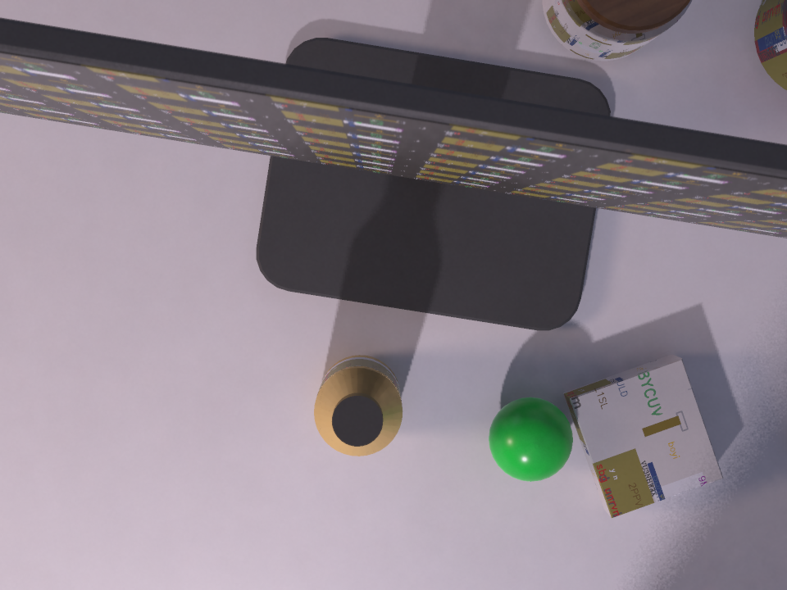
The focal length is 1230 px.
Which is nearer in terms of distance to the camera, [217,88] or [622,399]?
[217,88]

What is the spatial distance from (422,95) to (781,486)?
602mm

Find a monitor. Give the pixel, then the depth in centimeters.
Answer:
(412, 138), 40.0 centimeters

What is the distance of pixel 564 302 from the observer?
2.694ft

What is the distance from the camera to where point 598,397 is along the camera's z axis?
31.72 inches

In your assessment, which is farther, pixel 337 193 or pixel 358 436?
pixel 337 193

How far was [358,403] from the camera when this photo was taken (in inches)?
28.21

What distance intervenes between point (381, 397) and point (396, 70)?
0.223m

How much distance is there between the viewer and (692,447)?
0.808 metres

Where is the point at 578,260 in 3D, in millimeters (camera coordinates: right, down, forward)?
(123, -23, 820)

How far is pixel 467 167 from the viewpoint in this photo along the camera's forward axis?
1.659 feet

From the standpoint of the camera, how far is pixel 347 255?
817 millimetres

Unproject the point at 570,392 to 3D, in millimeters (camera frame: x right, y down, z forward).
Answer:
(119, 66, 824)

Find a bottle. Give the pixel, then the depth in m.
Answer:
[358, 406], 0.717 m

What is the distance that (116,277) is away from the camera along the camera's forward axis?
2.709ft

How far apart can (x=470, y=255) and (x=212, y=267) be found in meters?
0.174

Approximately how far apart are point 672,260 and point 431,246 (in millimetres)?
164

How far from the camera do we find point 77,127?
820 mm

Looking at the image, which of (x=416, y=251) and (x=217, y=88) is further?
(x=416, y=251)
